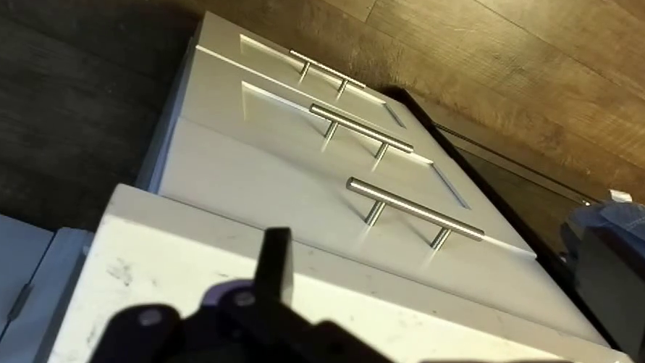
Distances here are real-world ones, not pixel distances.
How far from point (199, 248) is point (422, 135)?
2.393 feet

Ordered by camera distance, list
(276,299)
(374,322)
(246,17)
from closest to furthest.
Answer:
(276,299)
(374,322)
(246,17)

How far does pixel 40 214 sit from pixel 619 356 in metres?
1.220

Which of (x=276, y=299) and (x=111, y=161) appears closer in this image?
(x=276, y=299)

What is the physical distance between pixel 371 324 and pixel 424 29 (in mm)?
987

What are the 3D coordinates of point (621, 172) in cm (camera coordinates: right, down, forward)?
(86.2, -2.7, 150.8)

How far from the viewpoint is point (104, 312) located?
1.064 feet

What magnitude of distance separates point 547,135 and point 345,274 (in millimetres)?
1216

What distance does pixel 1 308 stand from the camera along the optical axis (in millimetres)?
1030

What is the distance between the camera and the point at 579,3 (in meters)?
1.252

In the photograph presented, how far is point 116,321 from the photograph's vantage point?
0.354 ft

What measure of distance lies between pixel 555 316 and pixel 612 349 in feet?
0.190

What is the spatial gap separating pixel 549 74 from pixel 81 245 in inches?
48.07

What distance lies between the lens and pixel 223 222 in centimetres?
34.7

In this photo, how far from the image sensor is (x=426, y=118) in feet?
3.587

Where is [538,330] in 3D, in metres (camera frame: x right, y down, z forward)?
(0.179, 0.123, 0.431)

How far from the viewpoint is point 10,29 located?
1.074 metres

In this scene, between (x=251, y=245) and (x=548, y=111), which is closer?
(x=251, y=245)

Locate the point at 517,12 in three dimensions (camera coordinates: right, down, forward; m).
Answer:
(0.456, -0.393, 1.239)

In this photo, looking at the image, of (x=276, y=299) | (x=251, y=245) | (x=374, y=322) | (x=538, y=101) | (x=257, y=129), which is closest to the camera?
(x=276, y=299)

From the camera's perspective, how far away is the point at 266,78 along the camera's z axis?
2.661 ft

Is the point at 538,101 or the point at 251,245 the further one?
the point at 538,101

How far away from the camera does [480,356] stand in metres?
0.393
